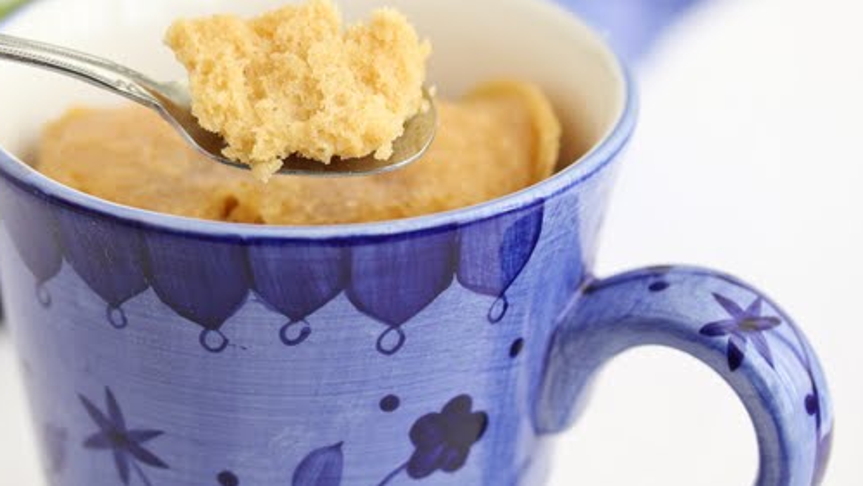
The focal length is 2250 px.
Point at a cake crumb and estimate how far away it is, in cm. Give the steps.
Location: (303, 83)
Edges: (189, 80), (421, 87)
Apparent span = √((421 - 189)² + (87 - 80)²) = 232 px
Physical span ≈ 3.0 cm
Distance = focal length · physical span / apparent span = 2250 · 3.0 / 232 = 29.1 cm
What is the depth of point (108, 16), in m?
0.328
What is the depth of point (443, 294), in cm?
26.6
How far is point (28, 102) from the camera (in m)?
0.315
